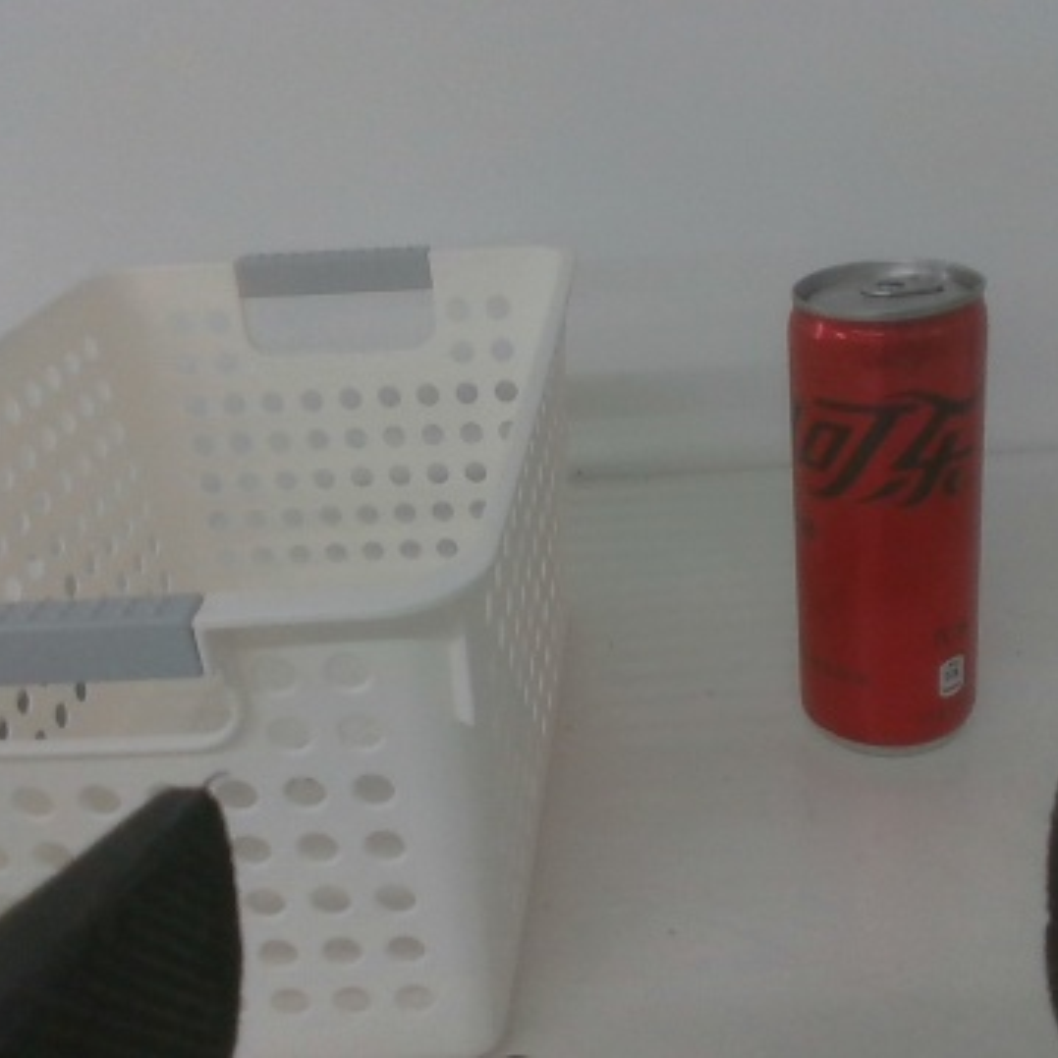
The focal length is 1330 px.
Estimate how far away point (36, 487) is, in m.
0.422
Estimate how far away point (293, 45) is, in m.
0.558
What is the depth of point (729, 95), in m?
0.569
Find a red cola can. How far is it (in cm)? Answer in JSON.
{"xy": [885, 316], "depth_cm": 35.7}
